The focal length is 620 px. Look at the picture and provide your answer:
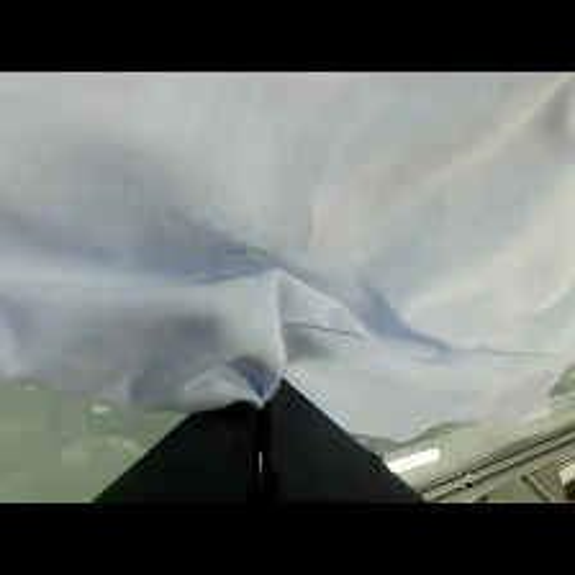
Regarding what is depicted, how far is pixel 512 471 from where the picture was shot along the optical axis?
15.72 inches

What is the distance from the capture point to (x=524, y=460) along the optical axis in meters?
0.40

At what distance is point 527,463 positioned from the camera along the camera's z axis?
402 millimetres

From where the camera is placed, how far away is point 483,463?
376mm
